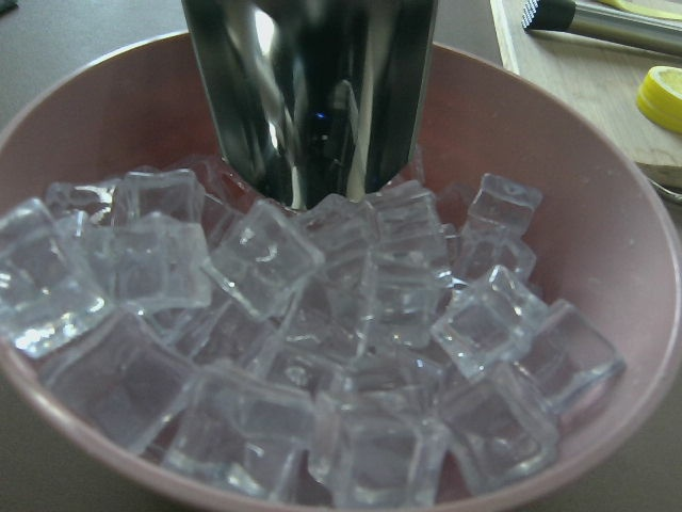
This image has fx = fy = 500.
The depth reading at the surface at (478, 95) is 0.226 meters.
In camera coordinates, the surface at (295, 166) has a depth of 0.191 meters.
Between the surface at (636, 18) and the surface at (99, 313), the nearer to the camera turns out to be the surface at (99, 313).
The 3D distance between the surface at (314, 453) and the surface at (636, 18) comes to 0.466 meters.
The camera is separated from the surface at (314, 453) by 0.136 meters.
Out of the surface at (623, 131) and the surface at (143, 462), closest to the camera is the surface at (143, 462).
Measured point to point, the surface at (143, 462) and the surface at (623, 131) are 0.366 meters apart.
